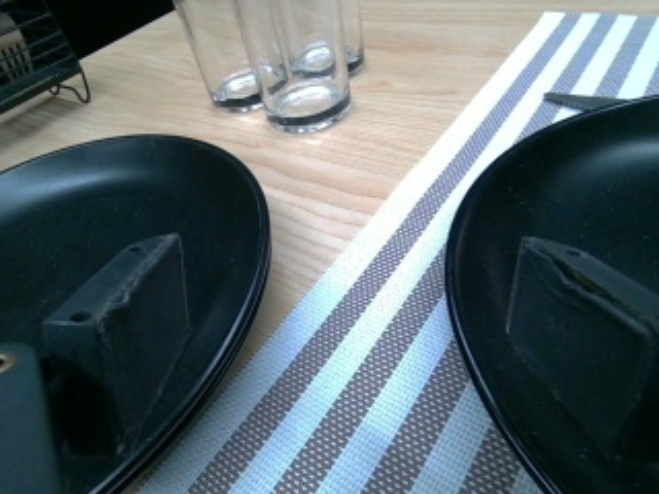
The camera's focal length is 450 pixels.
Input: From the camera's point of view, which is nearer: the striped placemat near [369, 361] or the fork near [3, 48]?
Output: The striped placemat.
Input: How far does the camera sit from point [237, 134]?
Output: 0.30 m.
Input: Point [355, 25] vs point [427, 112], which is nearer the lens?
Output: Point [427, 112].
Input: Quick one: how much further out is point [132, 299] than point [44, 453]?
Output: 0.03 m.
Input: What's the camera's distance to point [320, 136]?
Output: 0.28 m.
Input: Give the depth of point [320, 46] relative to the camera.
Output: 0.25 m.
Input: How far apart, point to point, are the striped placemat near [369, 361] and point [320, 136]?
Output: 0.16 m.
Input: Give the 3D distance separating point [320, 46] and the fork near [3, 48].
Output: 0.29 m.
